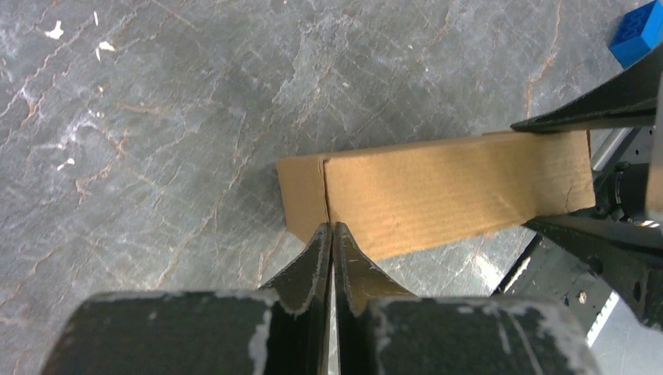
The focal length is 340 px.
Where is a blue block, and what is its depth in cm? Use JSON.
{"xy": [639, 37], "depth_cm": 37.0}
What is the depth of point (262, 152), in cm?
23.4
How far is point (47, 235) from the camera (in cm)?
18.7
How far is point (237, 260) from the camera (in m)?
0.224
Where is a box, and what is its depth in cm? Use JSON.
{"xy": [424, 194], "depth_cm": 16.6}
